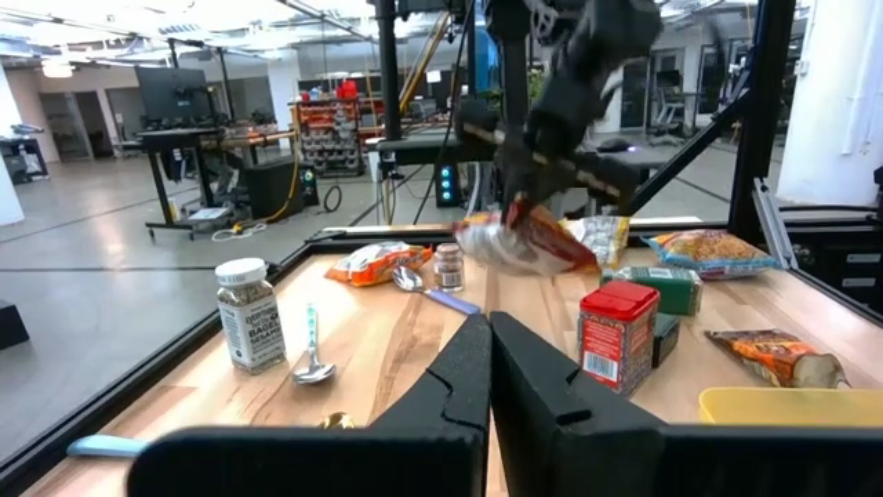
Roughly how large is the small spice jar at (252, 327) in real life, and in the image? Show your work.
True size ~ 11.4 cm
Endpoints: (237, 260), (262, 371)
Size in the image = sqrt((262 - 237)**2 + (371 - 260)**2) = 114 px
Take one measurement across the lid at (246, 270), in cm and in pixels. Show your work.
True size ~ 4.3 cm
Endpoints: (217, 276), (264, 267)
Size in the image = sqrt((264 - 217)**2 + (276 - 267)**2) = 48 px
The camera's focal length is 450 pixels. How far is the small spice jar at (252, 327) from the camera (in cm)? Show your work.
Distance = focal length * true size / size in the image = 450 * 11.4 / 114 = 45.0 cm
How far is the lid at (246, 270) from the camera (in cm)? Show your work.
Distance = focal length * true size / size in the image = 450 * 4.3 / 48 = 40.3 cm
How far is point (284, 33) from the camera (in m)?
4.74
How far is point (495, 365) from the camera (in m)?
0.09
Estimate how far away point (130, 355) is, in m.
2.20
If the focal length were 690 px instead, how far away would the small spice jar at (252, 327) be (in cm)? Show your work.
Distance = focal length * true size / size in the image = 690 * 11.4 / 114 = 69.0 cm
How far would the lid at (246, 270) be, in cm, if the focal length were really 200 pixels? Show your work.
Distance = focal length * true size / size in the image = 200 * 4.3 / 48 = 17.9 cm
